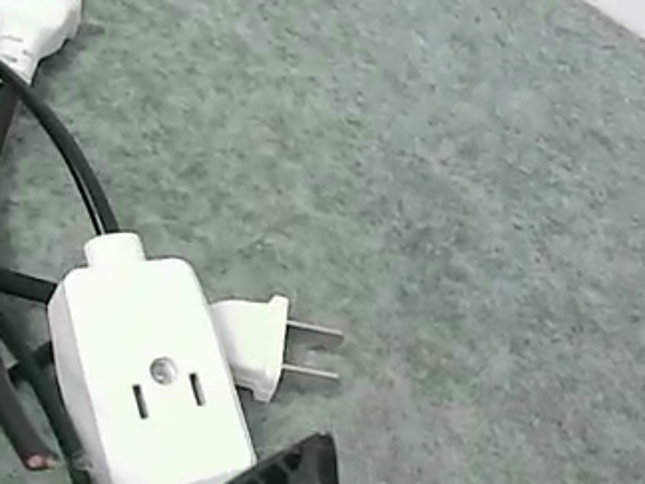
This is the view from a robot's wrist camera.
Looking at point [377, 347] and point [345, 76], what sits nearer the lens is point [377, 347].
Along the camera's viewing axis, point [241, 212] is 26.4cm out.
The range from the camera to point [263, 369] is 21.5cm.
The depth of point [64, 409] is 20.3cm.
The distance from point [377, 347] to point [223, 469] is 6.7cm.
